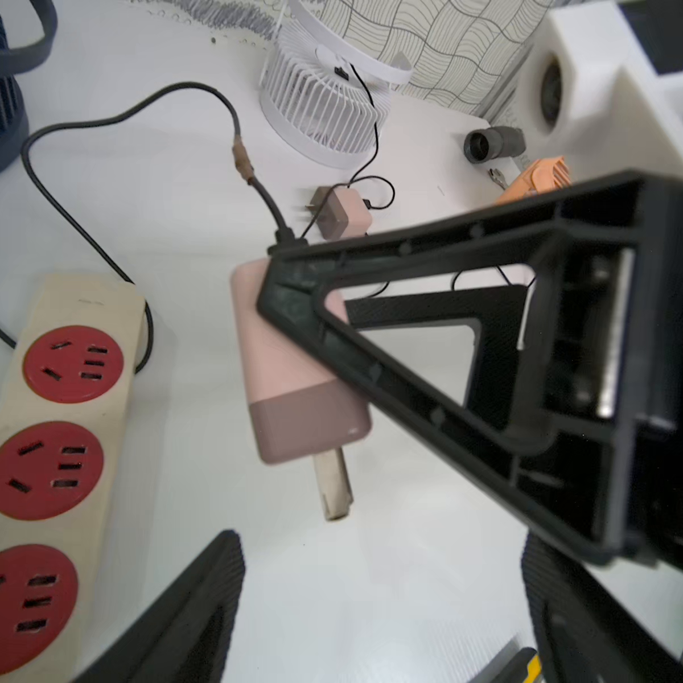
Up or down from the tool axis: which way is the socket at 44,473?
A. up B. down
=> B
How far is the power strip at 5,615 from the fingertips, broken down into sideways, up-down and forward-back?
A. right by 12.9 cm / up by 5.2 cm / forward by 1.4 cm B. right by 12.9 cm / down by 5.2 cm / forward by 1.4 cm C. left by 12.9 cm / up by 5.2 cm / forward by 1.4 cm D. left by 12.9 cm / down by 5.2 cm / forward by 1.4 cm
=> D
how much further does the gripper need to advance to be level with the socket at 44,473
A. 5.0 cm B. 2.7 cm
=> A
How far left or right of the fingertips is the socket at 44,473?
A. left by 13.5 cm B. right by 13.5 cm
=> A
